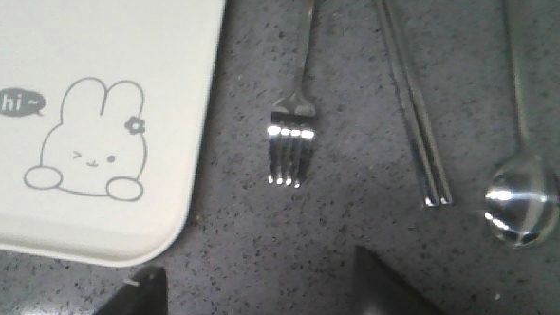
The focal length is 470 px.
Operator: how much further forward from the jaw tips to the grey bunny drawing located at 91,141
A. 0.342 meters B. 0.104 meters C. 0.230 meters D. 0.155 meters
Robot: D
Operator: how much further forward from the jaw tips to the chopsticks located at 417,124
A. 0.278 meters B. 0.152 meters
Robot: B
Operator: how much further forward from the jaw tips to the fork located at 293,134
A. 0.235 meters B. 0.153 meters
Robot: B
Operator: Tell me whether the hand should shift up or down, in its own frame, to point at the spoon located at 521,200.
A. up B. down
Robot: B
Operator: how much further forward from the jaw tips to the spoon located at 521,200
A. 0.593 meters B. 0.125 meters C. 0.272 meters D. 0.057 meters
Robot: B
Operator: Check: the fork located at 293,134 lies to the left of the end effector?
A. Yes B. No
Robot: B
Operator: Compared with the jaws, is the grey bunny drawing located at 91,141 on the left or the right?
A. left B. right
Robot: A
